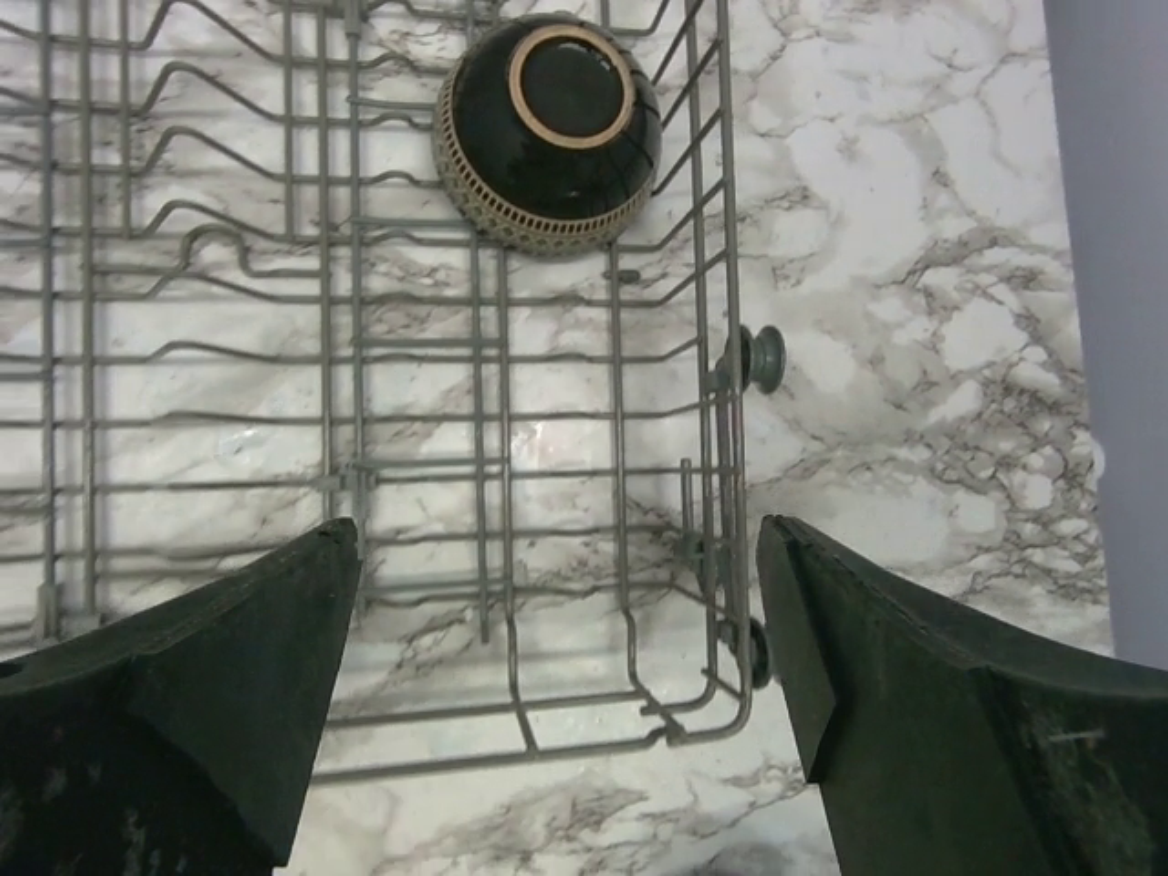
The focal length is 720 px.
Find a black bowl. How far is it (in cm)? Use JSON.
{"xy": [544, 117], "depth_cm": 29.8}
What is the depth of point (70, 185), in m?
0.321
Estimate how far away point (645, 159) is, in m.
0.329
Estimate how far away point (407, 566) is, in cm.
34.4
